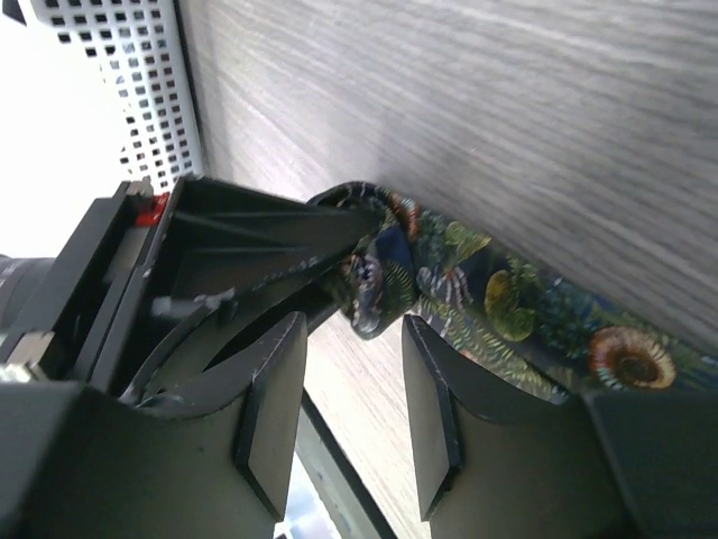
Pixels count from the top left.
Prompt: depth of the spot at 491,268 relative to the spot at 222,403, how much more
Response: 6.1 centimeters

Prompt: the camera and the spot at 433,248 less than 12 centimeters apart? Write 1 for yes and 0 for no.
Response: 0

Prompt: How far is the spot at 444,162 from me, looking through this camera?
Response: 14.7 centimeters

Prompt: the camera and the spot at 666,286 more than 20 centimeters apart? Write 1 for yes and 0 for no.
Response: 0

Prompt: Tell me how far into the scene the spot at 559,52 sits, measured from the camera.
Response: 10.2 centimeters

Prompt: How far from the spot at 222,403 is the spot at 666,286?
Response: 9.7 centimeters

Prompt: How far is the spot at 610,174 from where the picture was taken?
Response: 10.1 centimeters

